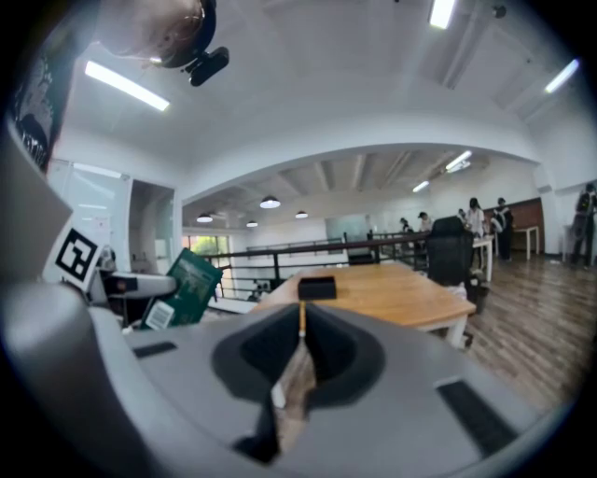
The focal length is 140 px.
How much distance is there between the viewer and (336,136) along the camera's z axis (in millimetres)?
1581

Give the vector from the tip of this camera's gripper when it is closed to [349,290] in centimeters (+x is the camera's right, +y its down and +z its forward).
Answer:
(27.4, 28.2, 66.1)

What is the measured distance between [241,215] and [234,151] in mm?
4533

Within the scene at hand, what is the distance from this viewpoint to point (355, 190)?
251.04 inches

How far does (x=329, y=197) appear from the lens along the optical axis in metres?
6.714

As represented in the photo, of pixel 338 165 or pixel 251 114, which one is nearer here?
pixel 251 114

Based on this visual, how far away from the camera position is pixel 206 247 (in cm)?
604.9

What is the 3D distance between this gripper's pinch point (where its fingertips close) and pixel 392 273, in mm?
1119

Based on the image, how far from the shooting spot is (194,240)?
5.588 meters

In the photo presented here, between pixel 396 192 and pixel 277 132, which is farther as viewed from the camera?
pixel 396 192

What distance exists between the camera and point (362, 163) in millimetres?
4358

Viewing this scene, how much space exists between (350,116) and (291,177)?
3.937 metres

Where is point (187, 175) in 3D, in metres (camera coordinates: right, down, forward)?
(-2.563, -1.265, 2.437)

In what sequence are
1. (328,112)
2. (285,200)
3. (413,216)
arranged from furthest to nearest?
(285,200) → (413,216) → (328,112)

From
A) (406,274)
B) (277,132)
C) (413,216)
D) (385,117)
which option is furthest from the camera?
(413,216)

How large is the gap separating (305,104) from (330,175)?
386.5 centimetres

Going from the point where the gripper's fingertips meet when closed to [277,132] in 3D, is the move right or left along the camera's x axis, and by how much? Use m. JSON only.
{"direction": "left", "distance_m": 0.388}

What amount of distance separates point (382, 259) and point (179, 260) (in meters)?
1.738

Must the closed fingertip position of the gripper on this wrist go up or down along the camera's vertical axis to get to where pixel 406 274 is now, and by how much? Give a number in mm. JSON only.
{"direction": "down", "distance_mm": 242}

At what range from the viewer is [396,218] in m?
5.694

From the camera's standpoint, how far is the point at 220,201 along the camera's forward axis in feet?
19.943

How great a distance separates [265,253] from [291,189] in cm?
471.5

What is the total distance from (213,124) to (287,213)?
17.099ft

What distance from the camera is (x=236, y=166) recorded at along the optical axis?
1.997m

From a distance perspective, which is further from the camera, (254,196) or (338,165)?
(254,196)

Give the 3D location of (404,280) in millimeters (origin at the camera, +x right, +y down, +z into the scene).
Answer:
(643, 301, 762)

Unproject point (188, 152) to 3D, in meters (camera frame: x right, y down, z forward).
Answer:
(-2.678, -1.888, 2.465)
